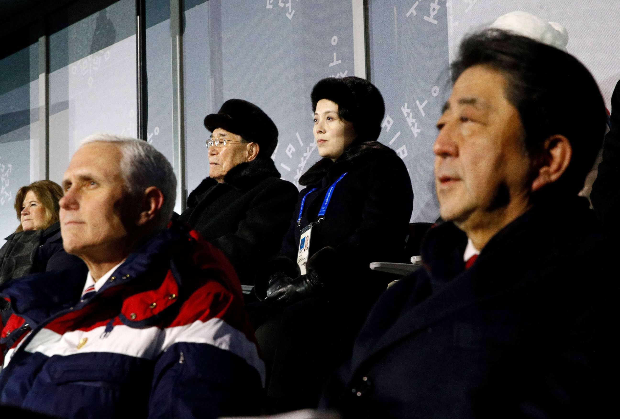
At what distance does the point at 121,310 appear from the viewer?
1875 mm

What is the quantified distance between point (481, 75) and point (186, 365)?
0.95 meters

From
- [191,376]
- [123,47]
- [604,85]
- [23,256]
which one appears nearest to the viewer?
[191,376]

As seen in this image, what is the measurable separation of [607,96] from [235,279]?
248 centimetres

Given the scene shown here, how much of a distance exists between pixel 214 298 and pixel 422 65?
3094 millimetres

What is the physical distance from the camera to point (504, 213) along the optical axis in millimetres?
1427

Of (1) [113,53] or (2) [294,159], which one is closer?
(2) [294,159]

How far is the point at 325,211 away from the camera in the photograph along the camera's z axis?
3234mm

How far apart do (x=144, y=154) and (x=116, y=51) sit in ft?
18.7

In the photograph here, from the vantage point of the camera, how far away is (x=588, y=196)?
8.64 feet

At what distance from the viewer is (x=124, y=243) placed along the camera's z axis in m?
2.10

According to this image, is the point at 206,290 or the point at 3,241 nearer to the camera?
the point at 206,290

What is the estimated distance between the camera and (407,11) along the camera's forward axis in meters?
4.72

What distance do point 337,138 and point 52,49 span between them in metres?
5.84

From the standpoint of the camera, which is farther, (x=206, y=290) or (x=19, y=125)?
(x=19, y=125)

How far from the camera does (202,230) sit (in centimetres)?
401

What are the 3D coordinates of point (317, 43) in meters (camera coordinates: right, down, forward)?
(0.05, -1.23, 5.38)

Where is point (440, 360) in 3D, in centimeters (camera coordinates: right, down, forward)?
(23, 27, 129)

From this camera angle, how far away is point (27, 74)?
8617mm

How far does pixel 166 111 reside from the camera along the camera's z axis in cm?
686

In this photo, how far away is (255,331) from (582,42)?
7.41 feet

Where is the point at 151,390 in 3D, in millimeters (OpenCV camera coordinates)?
(-391, 447, 1795)

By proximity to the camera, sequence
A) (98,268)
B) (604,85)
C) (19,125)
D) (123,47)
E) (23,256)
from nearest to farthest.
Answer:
(98,268)
(604,85)
(23,256)
(123,47)
(19,125)
